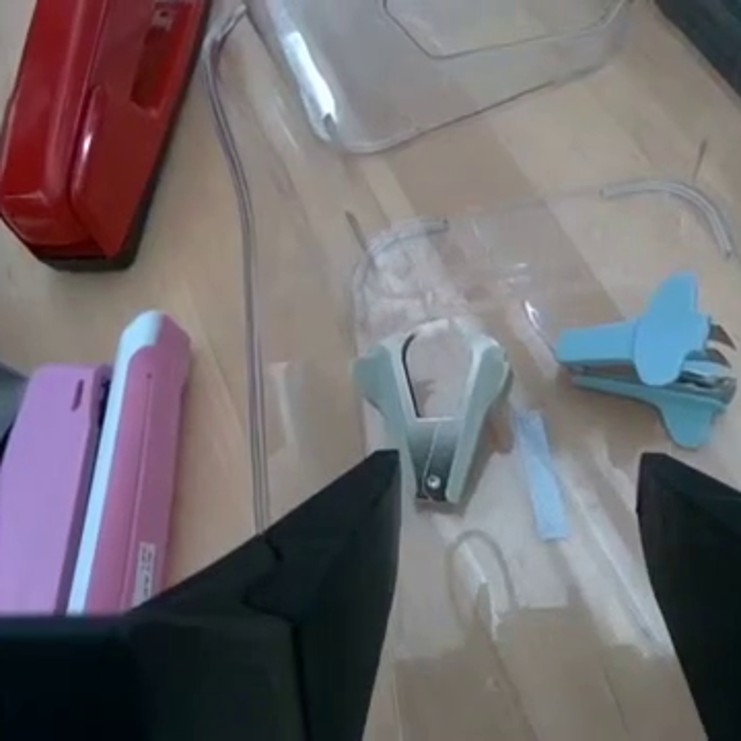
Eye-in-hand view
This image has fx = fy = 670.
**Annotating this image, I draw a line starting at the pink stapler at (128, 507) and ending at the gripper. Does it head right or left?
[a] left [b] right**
b

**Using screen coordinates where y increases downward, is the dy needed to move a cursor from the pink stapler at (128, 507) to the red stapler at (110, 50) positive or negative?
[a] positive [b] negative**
b

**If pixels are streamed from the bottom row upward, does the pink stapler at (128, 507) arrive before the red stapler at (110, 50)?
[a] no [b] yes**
b

